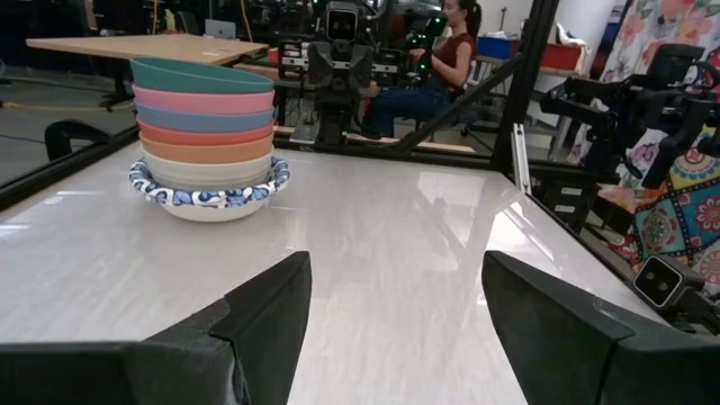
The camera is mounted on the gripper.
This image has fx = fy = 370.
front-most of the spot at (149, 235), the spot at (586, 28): The spot at (149, 235).
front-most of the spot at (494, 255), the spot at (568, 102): The spot at (494, 255).
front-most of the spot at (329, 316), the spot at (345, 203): The spot at (329, 316).
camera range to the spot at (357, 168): 788 mm.
